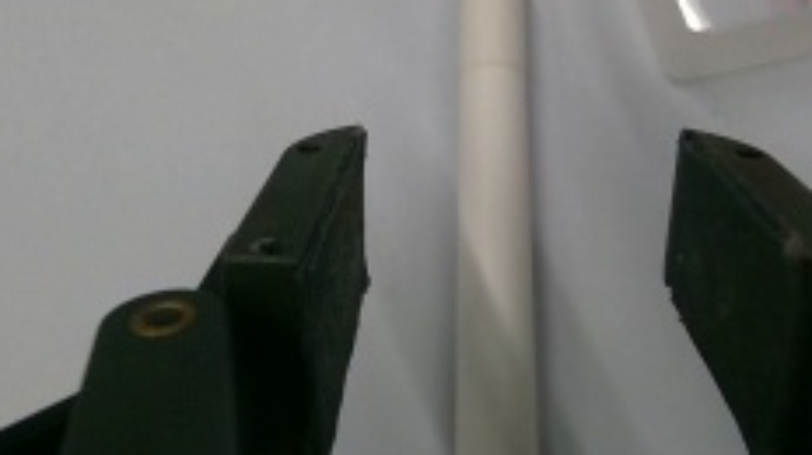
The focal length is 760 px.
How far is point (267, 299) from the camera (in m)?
0.072
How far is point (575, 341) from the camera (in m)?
0.127
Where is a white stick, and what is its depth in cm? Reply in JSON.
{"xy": [491, 348], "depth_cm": 12.0}
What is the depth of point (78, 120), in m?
0.151
